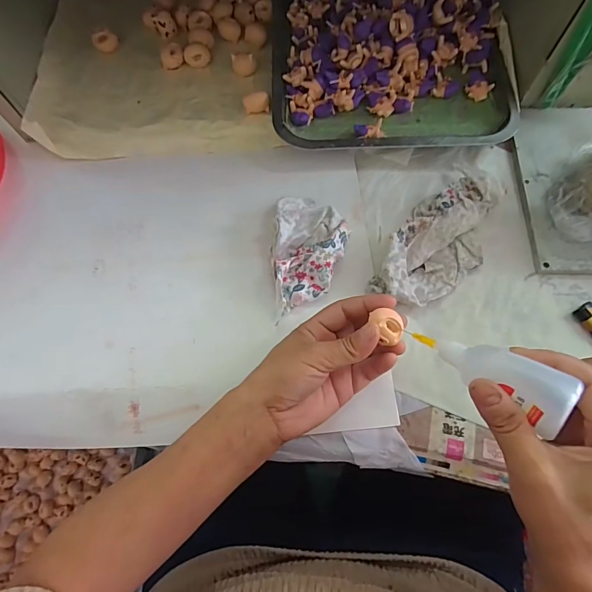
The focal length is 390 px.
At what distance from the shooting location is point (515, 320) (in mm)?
367

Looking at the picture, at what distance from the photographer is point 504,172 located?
1.381 ft

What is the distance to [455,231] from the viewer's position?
376 millimetres

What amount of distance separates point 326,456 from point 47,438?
0.811 feet

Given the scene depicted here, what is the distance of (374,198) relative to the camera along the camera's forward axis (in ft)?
1.363

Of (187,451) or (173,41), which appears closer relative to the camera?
(187,451)

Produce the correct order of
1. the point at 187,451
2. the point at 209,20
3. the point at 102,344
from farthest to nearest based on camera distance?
1. the point at 209,20
2. the point at 102,344
3. the point at 187,451

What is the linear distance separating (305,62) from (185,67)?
5.82 inches

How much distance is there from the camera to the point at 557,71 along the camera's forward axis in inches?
15.44

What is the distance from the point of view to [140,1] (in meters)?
0.490

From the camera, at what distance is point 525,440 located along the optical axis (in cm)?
22.4

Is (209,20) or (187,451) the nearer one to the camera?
(187,451)

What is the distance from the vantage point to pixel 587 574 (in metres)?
0.221

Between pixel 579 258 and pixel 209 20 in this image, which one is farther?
pixel 209 20

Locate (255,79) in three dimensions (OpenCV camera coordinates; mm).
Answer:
(-49, -260, 466)

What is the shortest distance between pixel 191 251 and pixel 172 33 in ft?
0.978

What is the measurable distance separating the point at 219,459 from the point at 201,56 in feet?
1.458

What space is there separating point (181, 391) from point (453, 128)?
0.397 metres

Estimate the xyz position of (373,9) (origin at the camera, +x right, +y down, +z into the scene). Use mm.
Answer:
(90, -333, 450)

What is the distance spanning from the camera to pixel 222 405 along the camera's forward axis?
0.297 metres

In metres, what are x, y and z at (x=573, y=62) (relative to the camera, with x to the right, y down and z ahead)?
(0.276, -0.232, 0.387)

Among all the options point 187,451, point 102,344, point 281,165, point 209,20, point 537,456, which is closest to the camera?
point 537,456

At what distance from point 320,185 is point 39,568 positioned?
0.399m
